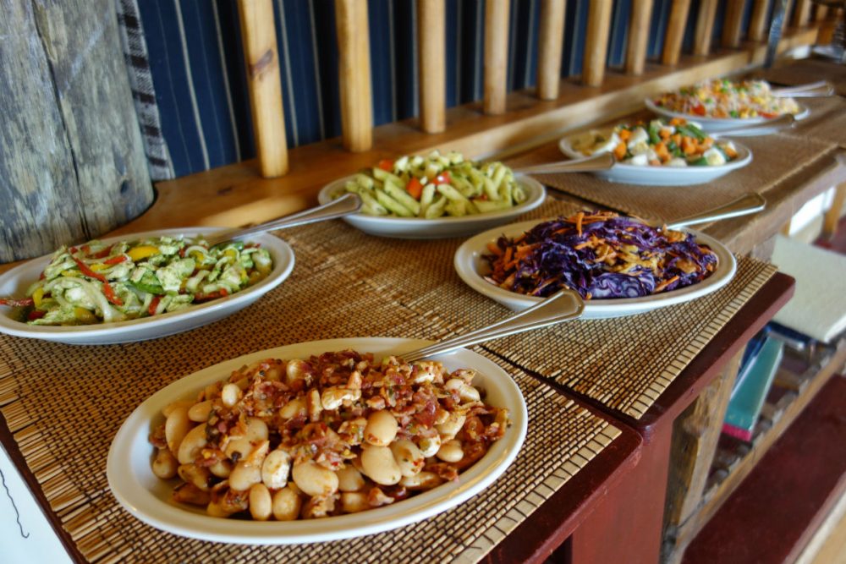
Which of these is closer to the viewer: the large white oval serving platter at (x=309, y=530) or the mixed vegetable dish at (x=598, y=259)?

The large white oval serving platter.

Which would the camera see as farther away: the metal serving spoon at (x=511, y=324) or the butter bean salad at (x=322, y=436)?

The metal serving spoon is further.

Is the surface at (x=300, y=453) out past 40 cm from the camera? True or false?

true

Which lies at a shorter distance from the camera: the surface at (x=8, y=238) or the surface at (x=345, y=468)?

The surface at (x=345, y=468) is closer to the camera.

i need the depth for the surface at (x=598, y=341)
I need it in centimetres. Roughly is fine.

86 cm or so.

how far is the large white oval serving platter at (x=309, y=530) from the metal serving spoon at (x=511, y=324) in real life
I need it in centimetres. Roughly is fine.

28 cm

